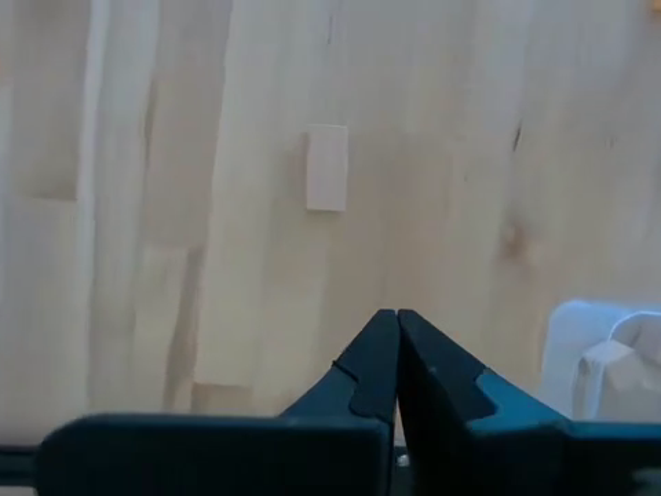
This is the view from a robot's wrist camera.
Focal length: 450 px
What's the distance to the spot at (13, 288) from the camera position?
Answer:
Around 0.340 metres.
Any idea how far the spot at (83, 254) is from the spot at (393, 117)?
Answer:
Roughly 0.259 metres.
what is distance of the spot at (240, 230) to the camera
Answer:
Its depth is about 0.353 metres.
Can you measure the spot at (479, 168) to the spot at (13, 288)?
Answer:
approx 0.373 metres
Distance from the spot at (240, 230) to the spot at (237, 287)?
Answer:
My estimate is 0.045 metres.
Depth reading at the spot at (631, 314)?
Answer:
Somewhere near 0.391 metres.
